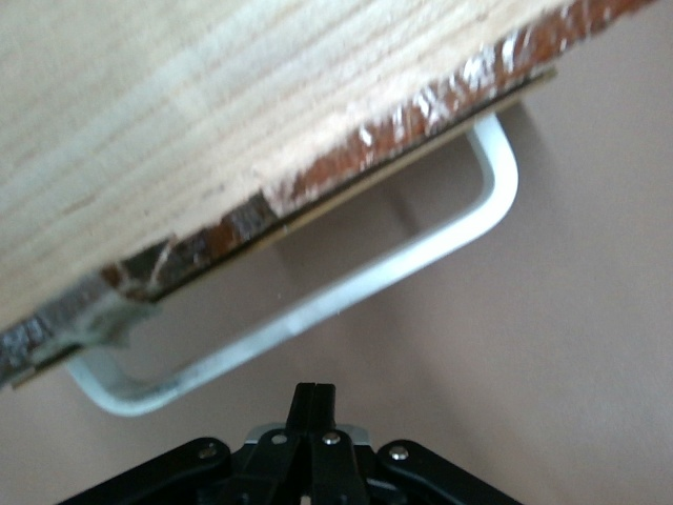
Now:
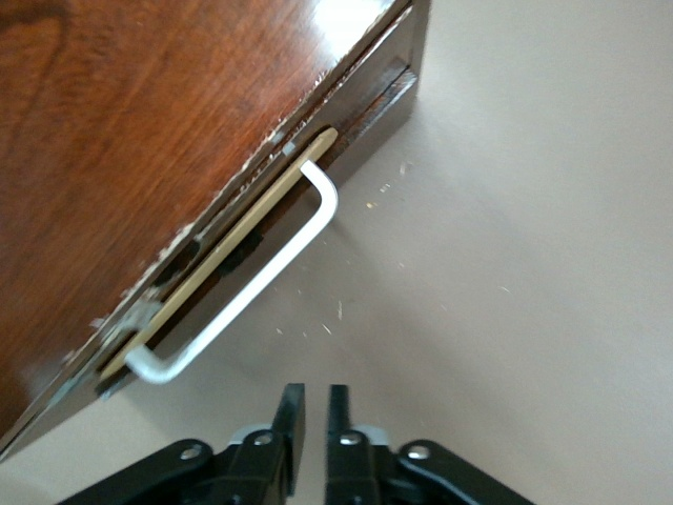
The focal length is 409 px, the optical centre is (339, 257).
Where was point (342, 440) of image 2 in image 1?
on the gripper
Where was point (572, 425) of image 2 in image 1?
[540, 349]
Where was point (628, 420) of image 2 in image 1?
[615, 355]
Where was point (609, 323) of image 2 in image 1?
[626, 211]
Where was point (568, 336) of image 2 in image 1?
[565, 219]
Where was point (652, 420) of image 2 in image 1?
[647, 360]
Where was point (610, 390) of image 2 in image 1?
[603, 309]
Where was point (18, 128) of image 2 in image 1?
out of view
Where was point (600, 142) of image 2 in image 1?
out of view
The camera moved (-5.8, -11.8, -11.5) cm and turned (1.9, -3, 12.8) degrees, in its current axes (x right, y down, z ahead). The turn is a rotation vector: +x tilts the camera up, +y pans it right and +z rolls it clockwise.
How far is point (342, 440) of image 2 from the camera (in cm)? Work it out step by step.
Same point in image 1: it moves with the camera, so can't triangulate
Depth ≈ 11.6 cm
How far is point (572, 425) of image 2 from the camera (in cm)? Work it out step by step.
Same point in image 1: (540, 349)
Lens distortion: small
With the camera's turn undone = (540, 349) rotated by (-1.9, 3, -12.8) degrees = (586, 315)
Shift in y = 315 - 425 = -110 px
Pixels from centre = 315 - 257 = 58 px
Depth = (focal length × move down - pixels from centre × move ahead) / shift = (409 × (-11.8) - 58 × (-11.5)) / (-110) = (-4826.2 - (-667)) / (-110) = -4159.2 / (-110) = 37.8 cm
